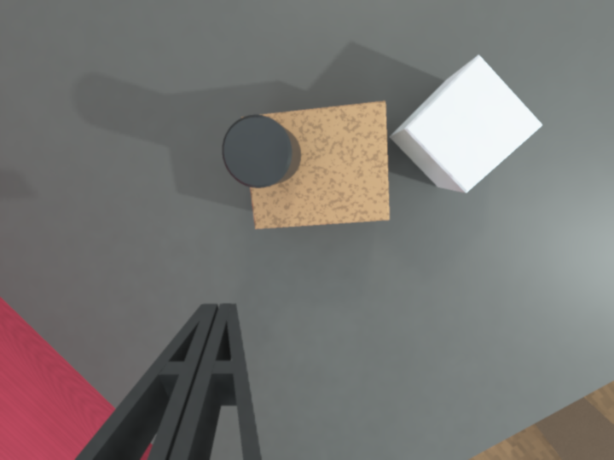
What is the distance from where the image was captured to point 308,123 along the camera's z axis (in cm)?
13.7

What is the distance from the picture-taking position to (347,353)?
20.4 cm

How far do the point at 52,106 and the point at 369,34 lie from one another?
0.641 feet

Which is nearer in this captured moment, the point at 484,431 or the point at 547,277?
the point at 547,277

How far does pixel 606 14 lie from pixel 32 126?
0.329 meters

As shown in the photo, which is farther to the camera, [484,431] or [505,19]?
[484,431]

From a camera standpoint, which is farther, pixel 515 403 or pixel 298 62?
pixel 515 403

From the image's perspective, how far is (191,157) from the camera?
18.6cm

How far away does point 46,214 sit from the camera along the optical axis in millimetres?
204

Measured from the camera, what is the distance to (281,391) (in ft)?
0.705

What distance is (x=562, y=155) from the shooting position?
6.55 inches

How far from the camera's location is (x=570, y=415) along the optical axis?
3.100 feet

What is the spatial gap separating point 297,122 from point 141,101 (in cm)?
10.9

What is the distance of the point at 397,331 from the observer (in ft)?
0.647

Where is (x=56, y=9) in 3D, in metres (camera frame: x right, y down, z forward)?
(-0.145, -0.128, 0.176)

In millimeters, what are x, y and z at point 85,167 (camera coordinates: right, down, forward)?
(-142, -40, 194)

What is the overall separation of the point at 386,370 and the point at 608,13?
231mm
